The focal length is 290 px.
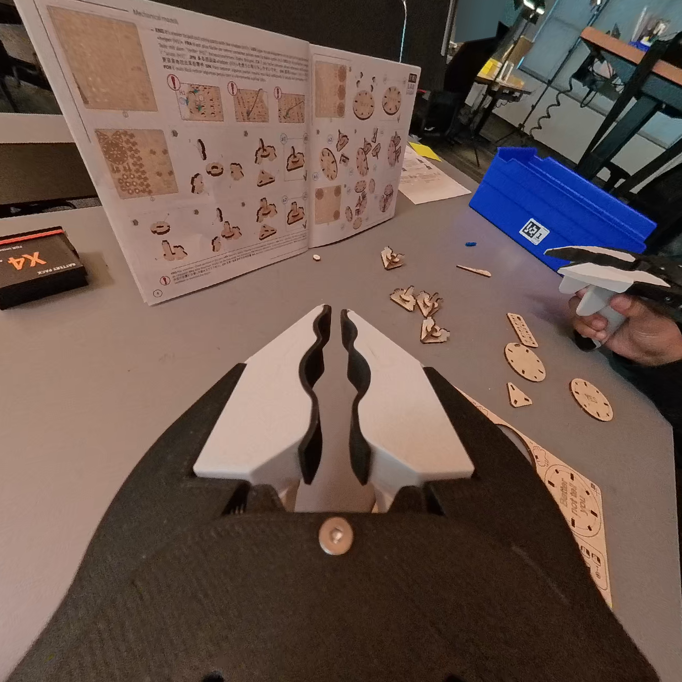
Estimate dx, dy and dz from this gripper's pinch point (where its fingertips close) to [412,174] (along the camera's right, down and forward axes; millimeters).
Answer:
(146, -326, 431)

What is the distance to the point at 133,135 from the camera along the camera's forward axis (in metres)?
0.174

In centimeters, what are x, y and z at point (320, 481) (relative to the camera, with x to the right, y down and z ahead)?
(-1.3, 9.4, 19.2)

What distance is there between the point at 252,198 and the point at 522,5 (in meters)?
4.061

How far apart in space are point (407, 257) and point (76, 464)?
381 millimetres

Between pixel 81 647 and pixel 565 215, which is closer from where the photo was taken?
pixel 81 647

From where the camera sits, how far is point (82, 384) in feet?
0.597

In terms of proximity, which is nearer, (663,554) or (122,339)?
(122,339)

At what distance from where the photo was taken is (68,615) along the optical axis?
44 millimetres

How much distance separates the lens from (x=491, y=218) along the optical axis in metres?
0.558

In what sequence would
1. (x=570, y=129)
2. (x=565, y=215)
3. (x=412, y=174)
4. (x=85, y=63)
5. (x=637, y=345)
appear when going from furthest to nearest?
(x=570, y=129) > (x=412, y=174) > (x=565, y=215) > (x=637, y=345) > (x=85, y=63)

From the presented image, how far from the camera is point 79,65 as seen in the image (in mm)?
146

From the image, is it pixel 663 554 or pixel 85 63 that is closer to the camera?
pixel 85 63

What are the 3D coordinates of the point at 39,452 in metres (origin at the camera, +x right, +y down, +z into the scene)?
(-0.165, 0.061, 0.156)

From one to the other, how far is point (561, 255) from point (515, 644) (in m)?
0.392

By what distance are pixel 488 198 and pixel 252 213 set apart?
0.489 metres

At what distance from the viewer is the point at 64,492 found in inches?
5.91

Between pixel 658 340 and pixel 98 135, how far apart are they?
531 mm

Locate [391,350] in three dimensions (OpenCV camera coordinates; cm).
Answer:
(1.8, 0.3, 10.4)

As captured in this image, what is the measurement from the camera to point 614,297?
309mm

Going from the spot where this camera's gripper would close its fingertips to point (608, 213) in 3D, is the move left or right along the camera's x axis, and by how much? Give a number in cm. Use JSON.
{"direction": "right", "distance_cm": 53.5}

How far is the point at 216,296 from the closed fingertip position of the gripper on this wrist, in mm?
153

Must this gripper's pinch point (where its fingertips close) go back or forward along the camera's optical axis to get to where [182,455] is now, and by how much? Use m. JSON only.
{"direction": "back", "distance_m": 0.085}

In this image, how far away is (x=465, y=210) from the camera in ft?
1.849

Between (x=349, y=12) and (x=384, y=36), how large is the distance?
0.056m

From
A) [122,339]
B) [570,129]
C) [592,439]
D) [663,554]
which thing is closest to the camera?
[122,339]

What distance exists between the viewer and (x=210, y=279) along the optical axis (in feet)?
0.836
